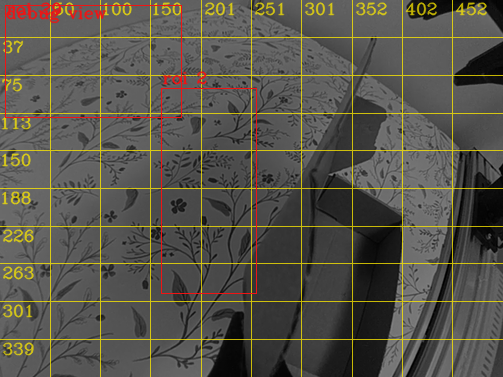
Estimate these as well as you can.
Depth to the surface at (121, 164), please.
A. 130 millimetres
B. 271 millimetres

B.

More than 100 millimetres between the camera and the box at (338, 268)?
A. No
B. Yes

B.

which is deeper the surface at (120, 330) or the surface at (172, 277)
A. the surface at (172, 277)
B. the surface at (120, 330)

A.

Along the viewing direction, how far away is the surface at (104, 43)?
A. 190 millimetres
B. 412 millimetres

B.

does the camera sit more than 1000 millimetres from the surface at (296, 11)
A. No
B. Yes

A.

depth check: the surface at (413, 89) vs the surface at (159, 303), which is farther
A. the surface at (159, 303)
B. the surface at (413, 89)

B.

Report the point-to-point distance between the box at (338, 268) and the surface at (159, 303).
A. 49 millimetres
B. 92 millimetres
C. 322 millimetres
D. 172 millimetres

D.

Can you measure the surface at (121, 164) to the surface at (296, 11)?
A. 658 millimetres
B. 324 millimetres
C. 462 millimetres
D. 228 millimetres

A.

